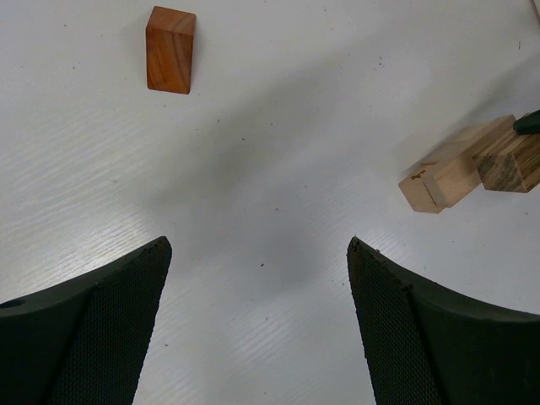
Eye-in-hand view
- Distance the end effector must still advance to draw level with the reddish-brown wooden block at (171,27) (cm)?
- 14.3 cm
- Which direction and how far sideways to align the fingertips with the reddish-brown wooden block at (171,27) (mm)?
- Left: 59 mm
